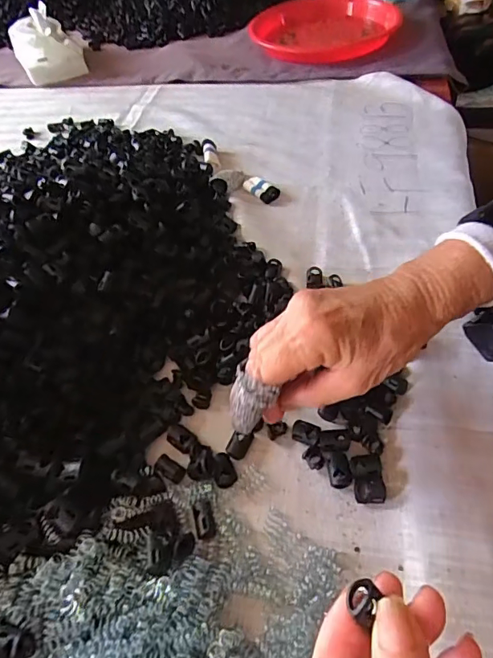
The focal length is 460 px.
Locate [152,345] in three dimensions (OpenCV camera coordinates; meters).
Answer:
(-0.072, 0.010, 0.377)

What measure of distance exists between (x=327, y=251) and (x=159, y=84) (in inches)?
17.79

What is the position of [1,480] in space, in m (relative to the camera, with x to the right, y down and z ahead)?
(-0.141, 0.085, 0.303)

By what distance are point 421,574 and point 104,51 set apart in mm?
891

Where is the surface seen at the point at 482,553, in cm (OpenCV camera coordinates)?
(13.3, 12.3, 26.2)

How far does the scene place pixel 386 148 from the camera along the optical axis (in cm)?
48.5

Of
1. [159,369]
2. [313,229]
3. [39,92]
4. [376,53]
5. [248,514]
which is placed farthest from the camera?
[39,92]

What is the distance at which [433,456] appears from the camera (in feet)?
0.971

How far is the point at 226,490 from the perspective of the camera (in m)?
0.315

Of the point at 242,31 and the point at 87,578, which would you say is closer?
the point at 87,578

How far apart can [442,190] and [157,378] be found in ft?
1.046

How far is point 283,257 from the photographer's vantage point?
420 millimetres

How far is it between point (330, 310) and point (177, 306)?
16.9 centimetres

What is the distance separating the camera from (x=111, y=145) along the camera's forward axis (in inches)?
22.29

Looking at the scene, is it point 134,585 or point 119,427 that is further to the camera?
point 119,427

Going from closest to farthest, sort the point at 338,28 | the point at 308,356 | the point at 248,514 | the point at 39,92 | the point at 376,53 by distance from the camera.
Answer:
the point at 308,356 → the point at 248,514 → the point at 376,53 → the point at 338,28 → the point at 39,92

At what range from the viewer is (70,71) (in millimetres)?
727

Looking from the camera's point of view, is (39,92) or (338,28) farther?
(39,92)

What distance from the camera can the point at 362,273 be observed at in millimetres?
392

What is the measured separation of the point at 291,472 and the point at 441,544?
98 millimetres

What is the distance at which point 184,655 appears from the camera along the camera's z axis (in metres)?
0.250

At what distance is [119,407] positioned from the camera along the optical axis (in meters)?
0.344

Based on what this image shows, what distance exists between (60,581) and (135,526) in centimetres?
4.3
